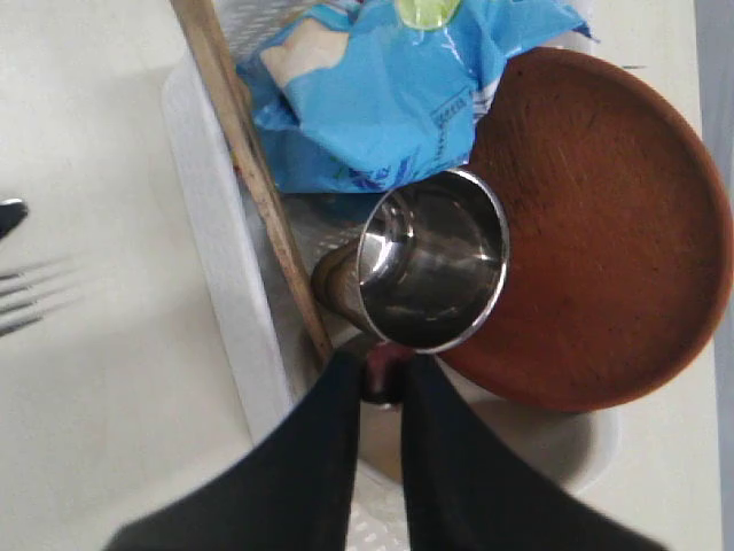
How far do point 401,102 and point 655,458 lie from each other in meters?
0.41

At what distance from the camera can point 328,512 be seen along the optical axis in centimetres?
6.2

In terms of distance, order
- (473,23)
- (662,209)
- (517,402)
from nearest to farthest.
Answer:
(473,23), (662,209), (517,402)

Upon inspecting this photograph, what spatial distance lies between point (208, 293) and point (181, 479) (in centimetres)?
8.2

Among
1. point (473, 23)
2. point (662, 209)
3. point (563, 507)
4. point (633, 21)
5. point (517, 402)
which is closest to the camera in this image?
point (563, 507)

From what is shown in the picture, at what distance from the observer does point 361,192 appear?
0.20 metres

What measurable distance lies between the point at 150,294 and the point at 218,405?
0.194ft

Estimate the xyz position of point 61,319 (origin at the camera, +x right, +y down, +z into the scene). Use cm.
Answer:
(-11.6, 2.5, 21.7)

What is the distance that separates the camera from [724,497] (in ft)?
1.64

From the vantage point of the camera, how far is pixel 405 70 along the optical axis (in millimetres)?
160

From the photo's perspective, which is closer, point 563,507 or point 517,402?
point 563,507

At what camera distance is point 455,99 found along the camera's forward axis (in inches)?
6.59

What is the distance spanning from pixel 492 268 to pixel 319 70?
118 mm

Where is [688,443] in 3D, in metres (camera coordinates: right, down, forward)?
(0.259, 0.153, 0.457)

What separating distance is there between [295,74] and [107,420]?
0.542ft

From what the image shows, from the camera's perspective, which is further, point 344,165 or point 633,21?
point 633,21

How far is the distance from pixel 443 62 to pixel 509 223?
0.10 meters

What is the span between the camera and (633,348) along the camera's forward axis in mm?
228

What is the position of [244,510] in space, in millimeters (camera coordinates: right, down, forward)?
(-13, 27, 61)

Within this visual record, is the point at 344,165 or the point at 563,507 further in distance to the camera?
the point at 344,165

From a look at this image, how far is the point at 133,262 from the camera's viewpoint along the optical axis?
0.23 metres

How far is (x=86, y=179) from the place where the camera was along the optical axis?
0.21 metres

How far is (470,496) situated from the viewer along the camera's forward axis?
66 mm
